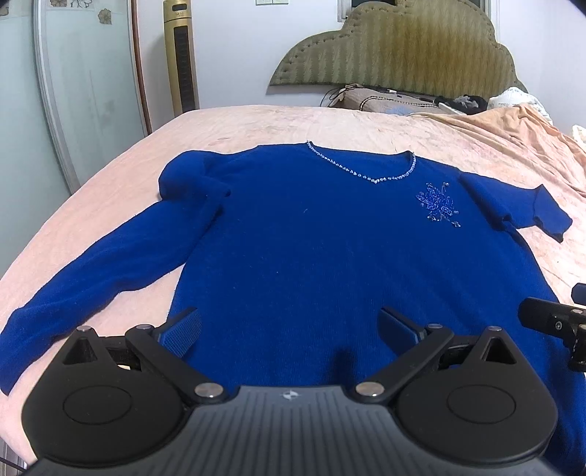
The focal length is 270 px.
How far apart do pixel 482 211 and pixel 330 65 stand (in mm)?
1306

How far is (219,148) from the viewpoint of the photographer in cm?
44.5

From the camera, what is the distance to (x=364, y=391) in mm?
58

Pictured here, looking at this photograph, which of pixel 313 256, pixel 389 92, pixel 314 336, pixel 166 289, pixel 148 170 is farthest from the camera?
pixel 389 92

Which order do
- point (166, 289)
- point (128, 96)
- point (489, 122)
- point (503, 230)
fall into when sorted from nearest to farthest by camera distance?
point (166, 289) → point (503, 230) → point (489, 122) → point (128, 96)

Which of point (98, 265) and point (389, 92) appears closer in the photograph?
point (98, 265)

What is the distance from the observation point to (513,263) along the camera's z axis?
22.0 cm

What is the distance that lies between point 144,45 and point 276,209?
152.9 cm

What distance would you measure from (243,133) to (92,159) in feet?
2.638

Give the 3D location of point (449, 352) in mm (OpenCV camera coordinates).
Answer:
(59, 41, 82)

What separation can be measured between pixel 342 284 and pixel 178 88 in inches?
49.03

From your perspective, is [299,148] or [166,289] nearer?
[166,289]

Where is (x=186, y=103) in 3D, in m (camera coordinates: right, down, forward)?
(-0.483, -0.650, 1.099)

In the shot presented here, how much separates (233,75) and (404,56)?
97.3 centimetres

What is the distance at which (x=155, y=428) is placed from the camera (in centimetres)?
4.3

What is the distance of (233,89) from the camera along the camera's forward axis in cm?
130.8

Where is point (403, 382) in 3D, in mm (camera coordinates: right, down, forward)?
(30, 38, 62)

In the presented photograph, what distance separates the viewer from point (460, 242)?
247 mm

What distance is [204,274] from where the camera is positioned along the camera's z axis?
0.213m

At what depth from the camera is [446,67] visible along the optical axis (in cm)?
121.4

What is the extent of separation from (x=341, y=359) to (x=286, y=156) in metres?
0.295

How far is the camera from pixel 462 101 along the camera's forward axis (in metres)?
1.016

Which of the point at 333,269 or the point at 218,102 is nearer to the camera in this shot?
the point at 333,269
